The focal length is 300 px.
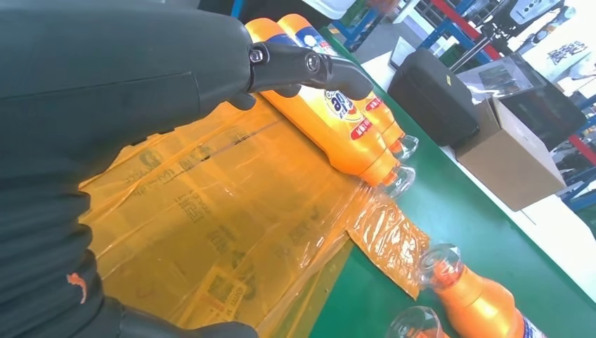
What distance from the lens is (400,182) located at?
0.410 metres

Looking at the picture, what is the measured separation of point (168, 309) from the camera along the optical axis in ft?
0.720

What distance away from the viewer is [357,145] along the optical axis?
0.391 metres
